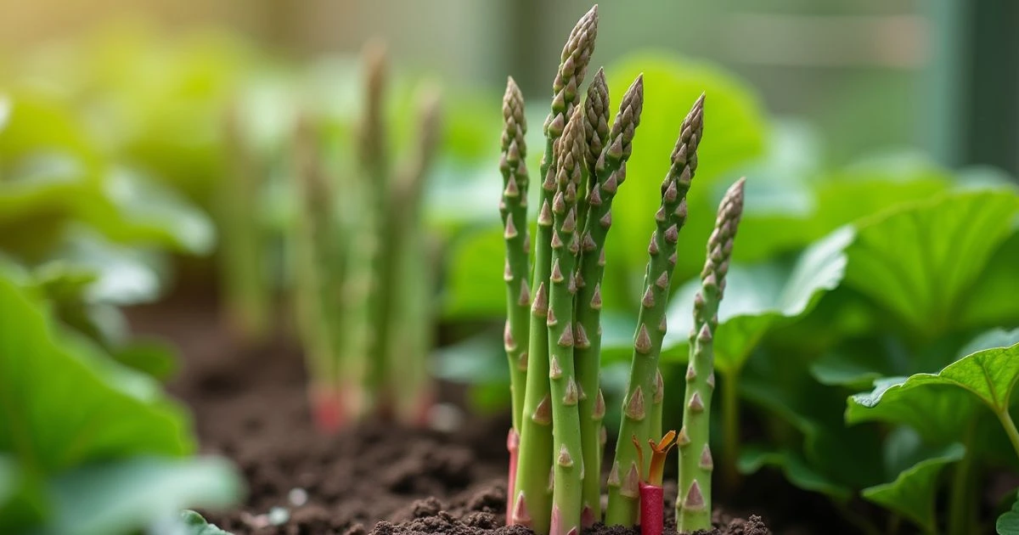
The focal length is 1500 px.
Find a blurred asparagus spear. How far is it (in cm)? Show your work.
Location: (243, 236)
Opposite edges: (234, 106), (250, 340)
Apparent span = sqrt((250 - 234)**2 + (340 - 106)**2) = 235 px
Physical span ~ 19.4 cm
Distance = focal length * physical span / apparent span = 1500 * 19.4 / 235 = 123.8 cm
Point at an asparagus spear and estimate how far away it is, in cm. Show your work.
Location: (592, 285)
Opposite edges: (586, 524), (638, 77)
Apparent span = sqrt((638 - 586)**2 + (524 - 77)**2) = 450 px
Physical span ~ 19.2 cm
Distance = focal length * physical span / apparent span = 1500 * 19.2 / 450 = 64.0 cm
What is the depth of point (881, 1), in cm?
144.6
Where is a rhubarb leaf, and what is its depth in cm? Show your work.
Location: (758, 301)
Opposite edges: (662, 353), (852, 238)
Apparent span = sqrt((852 - 662)**2 + (353 - 238)**2) = 222 px
Physical span ~ 11.3 cm
Distance = focal length * physical span / apparent span = 1500 * 11.3 / 222 = 76.4 cm
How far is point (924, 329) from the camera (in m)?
0.826
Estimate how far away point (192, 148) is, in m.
1.379
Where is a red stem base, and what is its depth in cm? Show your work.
Location: (513, 472)
Opposite edges: (509, 525), (514, 429)
Apparent span = sqrt((514 - 509)**2 + (525 - 429)**2) = 96 px
Physical span ~ 4.3 cm
Distance = focal length * physical span / apparent span = 1500 * 4.3 / 96 = 67.2 cm
